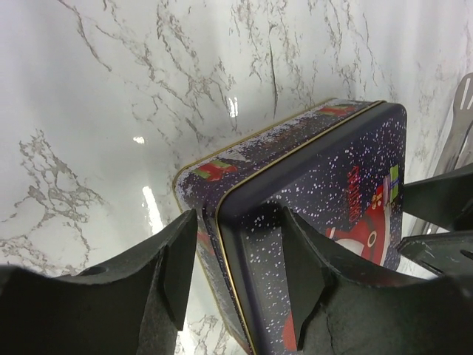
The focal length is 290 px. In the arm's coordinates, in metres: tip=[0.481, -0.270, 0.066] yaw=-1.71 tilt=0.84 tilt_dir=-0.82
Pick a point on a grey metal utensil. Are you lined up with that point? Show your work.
Grey metal utensil: pixel (462, 121)
Spot straight below the gripper: (237, 214)
Gap right in the picture ~ 0.401 m
Gap up in the picture ~ 0.026 m
Picture right, in the arm's axes = (cos(yaw), sin(yaw)) = (cos(-1.71), sin(-1.71)) = (-0.139, -0.990)
Picture up, in the arm's axes = (-sin(yaw), cos(yaw)) = (0.990, -0.139)
Move = gap right * picture right + gap up * picture up = 0.401 * (-0.139, -0.990) + 0.026 * (0.990, -0.139) = (-0.030, -0.401) m
New position = tip + move = (0.481, -0.270) + (-0.030, -0.401) = (0.451, -0.671) m
Length of the move = sqrt((-0.030)**2 + (-0.401)**2) = 0.402 m
Lined up (within 0.02 m)? 0.402 >= 0.02, so no
